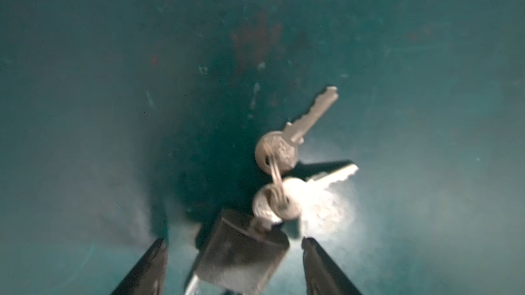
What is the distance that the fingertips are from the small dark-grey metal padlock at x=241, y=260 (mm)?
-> 5 millimetres
